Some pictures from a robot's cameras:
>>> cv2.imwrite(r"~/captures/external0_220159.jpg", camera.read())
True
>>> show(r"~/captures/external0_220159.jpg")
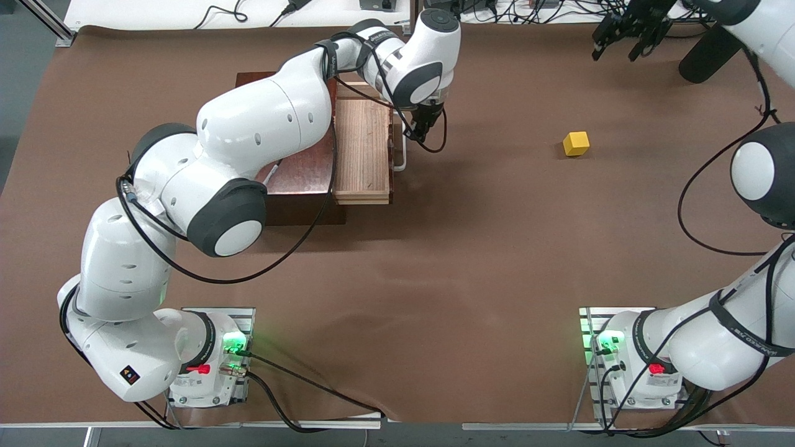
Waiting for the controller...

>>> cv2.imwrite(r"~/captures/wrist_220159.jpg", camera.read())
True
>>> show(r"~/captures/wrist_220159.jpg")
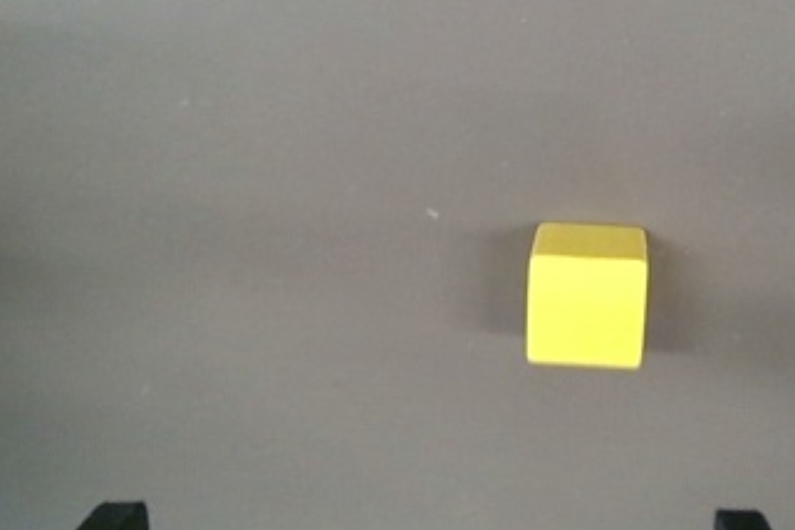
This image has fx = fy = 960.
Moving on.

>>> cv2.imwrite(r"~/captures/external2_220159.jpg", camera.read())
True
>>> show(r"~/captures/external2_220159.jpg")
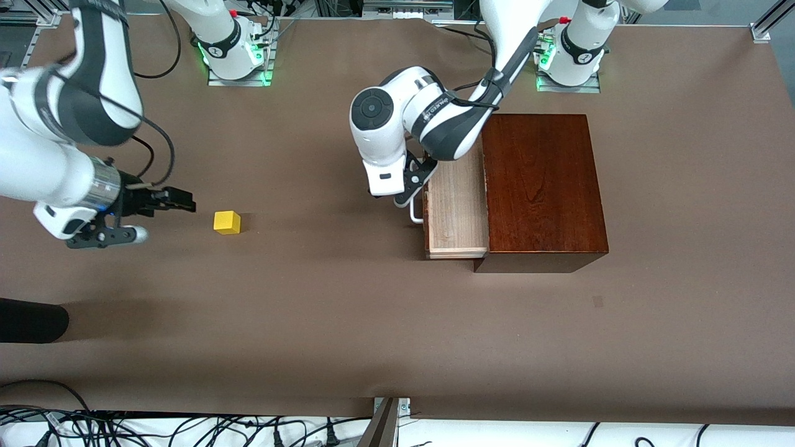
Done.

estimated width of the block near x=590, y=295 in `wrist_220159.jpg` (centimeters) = 5.1
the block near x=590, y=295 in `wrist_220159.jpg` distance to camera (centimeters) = 40.4
